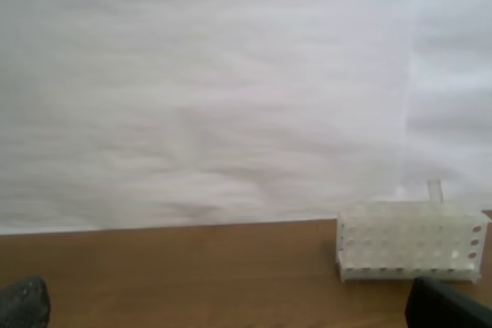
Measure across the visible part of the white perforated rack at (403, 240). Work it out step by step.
Physical size ~ 18.8 cm
Edges: (336, 241), (484, 241)
Size in pixels = 484 - 336 = 148 px
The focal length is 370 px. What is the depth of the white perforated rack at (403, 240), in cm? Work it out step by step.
Distance from the camera = focal length * physical size / size in pixels = 370 * 18.8 / 148 = 47.0 cm
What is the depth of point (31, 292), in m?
0.091
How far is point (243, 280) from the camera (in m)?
0.520
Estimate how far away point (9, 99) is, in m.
0.639
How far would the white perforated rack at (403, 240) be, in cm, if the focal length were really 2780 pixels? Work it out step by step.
Distance from the camera = focal length * physical size / size in pixels = 2780 * 18.8 / 148 = 353.1 cm
